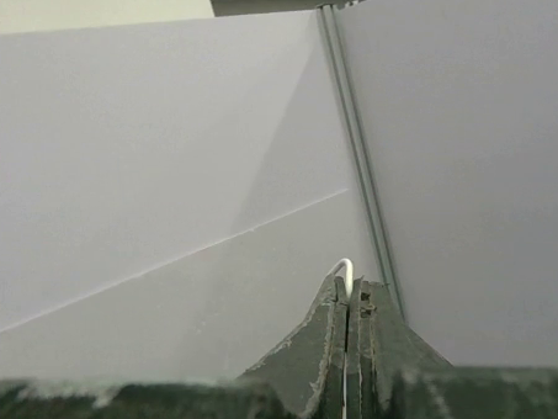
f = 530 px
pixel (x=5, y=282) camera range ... 71.8 cm.
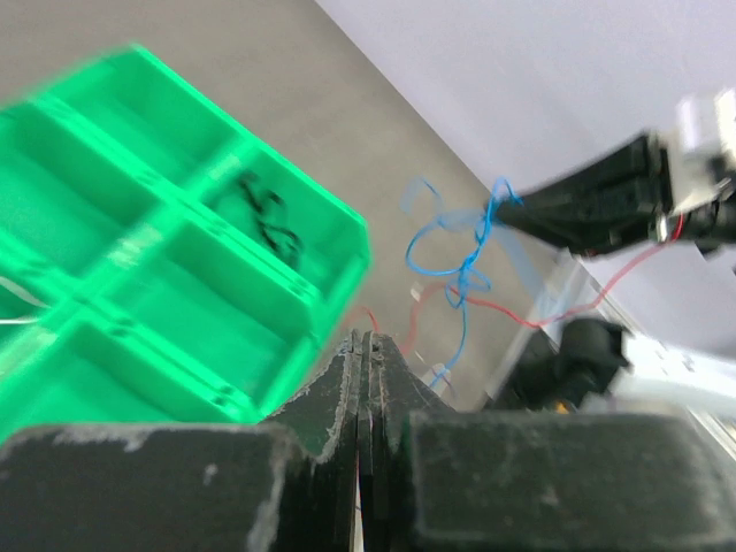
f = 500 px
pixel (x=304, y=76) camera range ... 72.5 cm.
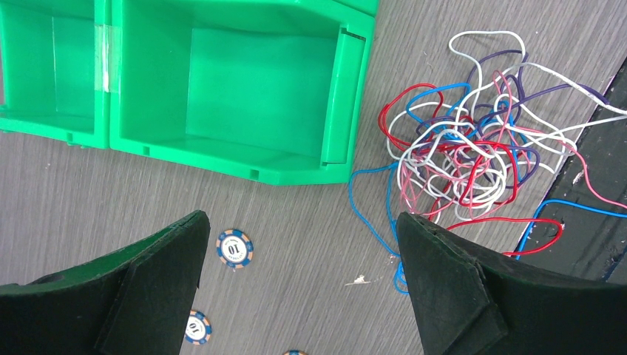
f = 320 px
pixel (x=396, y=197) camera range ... 27.0 cm.
